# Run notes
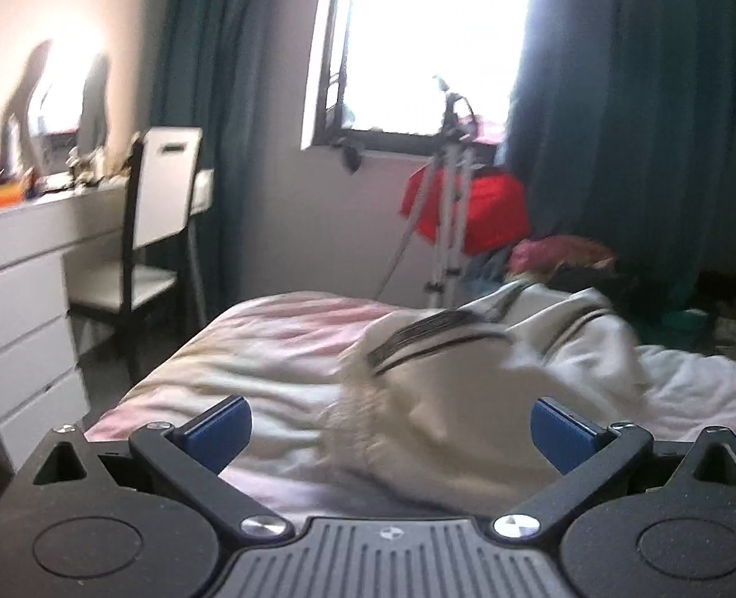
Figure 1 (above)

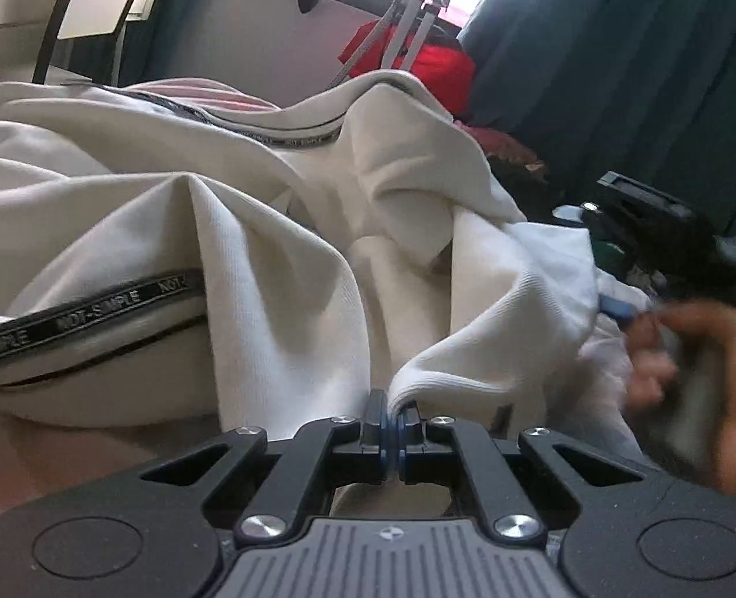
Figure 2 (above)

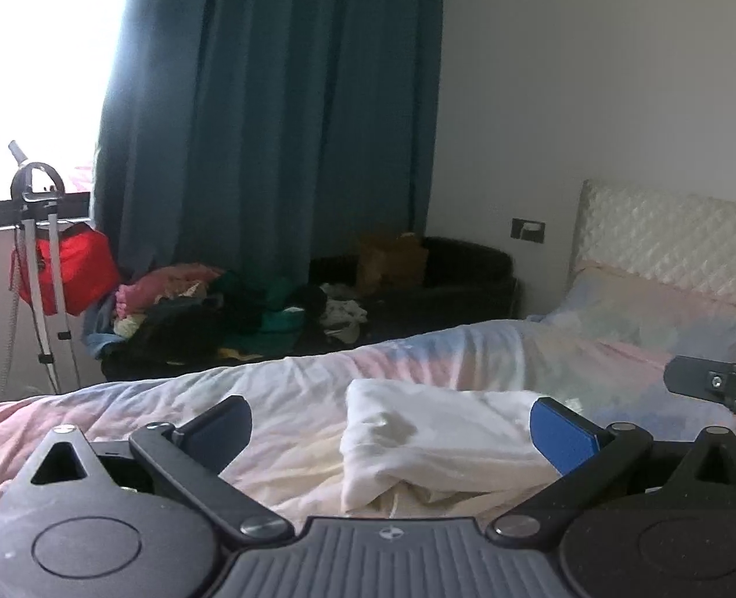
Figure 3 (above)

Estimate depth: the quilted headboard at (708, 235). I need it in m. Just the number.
0.95
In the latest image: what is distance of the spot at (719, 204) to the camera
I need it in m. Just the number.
0.92
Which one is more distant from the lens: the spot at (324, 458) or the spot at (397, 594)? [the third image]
spot at (324, 458)
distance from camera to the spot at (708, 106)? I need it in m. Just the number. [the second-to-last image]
1.21
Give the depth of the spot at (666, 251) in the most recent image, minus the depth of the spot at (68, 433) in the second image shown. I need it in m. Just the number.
0.93
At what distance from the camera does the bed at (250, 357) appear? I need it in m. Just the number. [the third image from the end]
0.54
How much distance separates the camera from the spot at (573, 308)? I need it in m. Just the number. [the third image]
1.20
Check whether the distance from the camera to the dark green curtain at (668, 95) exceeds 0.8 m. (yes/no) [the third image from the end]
yes
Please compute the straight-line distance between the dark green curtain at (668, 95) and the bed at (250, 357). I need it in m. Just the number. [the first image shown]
1.74
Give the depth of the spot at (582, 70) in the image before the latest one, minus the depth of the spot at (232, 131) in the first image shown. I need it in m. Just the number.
-0.47
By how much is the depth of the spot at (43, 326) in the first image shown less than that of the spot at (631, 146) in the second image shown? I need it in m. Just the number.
0.46
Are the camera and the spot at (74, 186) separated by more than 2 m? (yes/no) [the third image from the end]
no
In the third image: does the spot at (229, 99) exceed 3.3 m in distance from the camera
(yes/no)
no
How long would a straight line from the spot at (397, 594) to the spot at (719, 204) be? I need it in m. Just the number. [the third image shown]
1.37
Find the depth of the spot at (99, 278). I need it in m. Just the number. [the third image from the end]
1.36
